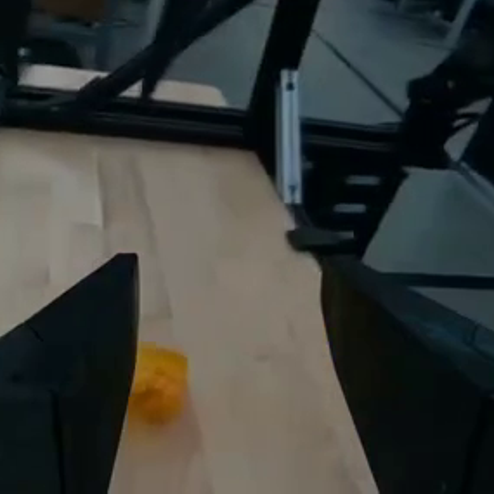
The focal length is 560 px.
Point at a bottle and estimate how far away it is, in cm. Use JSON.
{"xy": [156, 383], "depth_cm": 34.4}
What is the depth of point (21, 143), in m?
0.595
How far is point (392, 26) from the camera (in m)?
4.939
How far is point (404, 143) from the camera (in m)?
0.744
